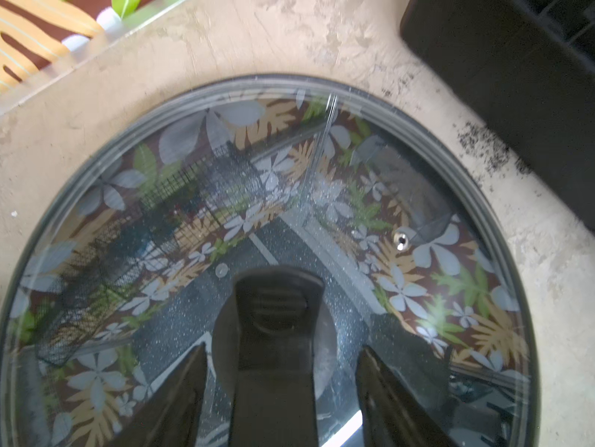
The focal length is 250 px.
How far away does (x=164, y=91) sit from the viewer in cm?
26.0

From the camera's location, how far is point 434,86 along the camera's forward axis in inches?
11.20

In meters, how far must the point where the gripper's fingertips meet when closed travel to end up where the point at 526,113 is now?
0.29

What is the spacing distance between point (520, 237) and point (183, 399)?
0.33m

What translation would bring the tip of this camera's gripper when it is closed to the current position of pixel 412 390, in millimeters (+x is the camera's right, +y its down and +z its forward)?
(97, 76, 113)

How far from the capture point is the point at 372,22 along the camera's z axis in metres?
0.29

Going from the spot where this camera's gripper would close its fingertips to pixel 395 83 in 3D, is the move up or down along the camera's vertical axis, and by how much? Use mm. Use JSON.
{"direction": "up", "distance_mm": 195}

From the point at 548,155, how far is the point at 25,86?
0.56m

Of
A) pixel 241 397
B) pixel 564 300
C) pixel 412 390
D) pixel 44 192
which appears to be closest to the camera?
pixel 241 397

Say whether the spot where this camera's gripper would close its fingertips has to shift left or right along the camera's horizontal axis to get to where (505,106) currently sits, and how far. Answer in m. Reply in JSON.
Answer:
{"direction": "right", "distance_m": 0.204}

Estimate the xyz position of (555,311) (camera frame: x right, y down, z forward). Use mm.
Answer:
(249, 80, 257)

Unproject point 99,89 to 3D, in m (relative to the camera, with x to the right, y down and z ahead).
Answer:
(-0.213, -0.134, 0.255)

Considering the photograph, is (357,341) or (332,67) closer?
(357,341)

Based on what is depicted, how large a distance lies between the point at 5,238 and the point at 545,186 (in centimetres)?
54.3

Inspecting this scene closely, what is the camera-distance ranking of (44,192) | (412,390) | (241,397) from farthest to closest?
(44,192), (412,390), (241,397)

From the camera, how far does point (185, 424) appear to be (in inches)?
2.84

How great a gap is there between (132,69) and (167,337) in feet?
0.86

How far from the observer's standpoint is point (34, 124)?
0.24 meters

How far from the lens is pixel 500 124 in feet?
0.87

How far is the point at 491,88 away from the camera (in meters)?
0.25

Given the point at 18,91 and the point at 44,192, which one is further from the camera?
the point at 18,91

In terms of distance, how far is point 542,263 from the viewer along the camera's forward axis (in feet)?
0.86

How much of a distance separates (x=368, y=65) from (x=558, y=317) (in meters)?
0.30

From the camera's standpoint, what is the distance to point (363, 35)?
0.948 ft

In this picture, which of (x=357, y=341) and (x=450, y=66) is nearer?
(x=357, y=341)

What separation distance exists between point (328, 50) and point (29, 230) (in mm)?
353

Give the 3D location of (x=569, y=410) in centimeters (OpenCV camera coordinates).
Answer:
(24.8, 16.0, 24.5)
